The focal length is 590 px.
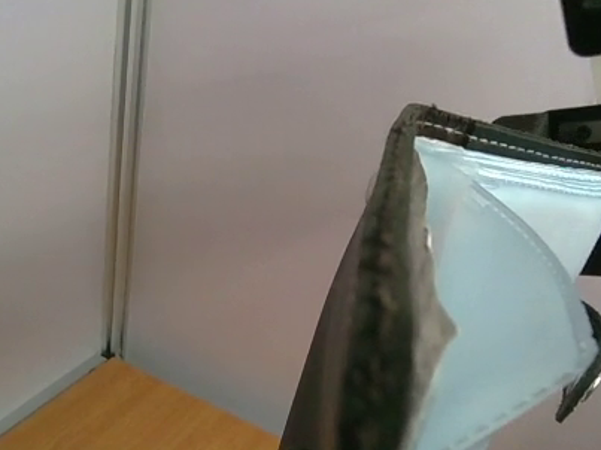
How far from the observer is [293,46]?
2.315ft

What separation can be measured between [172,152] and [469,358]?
29.34 inches

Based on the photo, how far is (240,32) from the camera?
0.726 m

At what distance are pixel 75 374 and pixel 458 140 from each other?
903 mm

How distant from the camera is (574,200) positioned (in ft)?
0.402

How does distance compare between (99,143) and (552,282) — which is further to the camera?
(99,143)

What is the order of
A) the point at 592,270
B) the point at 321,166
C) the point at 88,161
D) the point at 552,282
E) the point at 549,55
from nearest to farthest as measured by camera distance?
the point at 552,282 → the point at 592,270 → the point at 549,55 → the point at 321,166 → the point at 88,161

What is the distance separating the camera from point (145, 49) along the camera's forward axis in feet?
2.576

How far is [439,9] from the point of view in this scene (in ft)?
2.067

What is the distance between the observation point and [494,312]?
0.112 m

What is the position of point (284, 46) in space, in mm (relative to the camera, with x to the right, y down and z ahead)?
(-19, -210, 711)

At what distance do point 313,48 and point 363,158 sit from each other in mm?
139

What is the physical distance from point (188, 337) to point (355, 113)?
1.441 feet

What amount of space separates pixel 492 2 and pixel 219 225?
0.440 m

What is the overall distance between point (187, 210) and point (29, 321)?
0.838 ft

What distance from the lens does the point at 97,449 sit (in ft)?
2.498

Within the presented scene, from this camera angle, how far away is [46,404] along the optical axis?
32.23 inches

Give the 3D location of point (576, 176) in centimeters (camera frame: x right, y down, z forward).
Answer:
(5.9, -1.0, 12.3)

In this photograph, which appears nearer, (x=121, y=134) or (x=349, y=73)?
(x=349, y=73)

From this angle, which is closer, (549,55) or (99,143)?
(549,55)

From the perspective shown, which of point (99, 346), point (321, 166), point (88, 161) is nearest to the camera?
point (321, 166)

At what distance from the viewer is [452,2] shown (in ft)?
2.044

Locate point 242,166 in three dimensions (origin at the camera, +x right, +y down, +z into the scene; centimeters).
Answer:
(-7.5, -7.6, 78.0)
